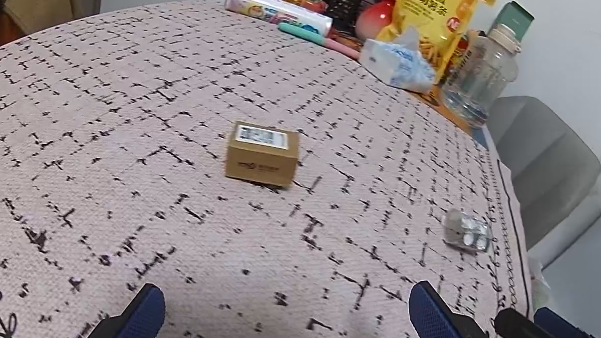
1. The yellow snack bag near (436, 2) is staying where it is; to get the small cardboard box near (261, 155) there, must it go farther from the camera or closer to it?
farther
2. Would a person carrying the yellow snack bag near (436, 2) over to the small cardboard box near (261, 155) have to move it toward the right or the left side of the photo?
left
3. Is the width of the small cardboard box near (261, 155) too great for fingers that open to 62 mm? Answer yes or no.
no
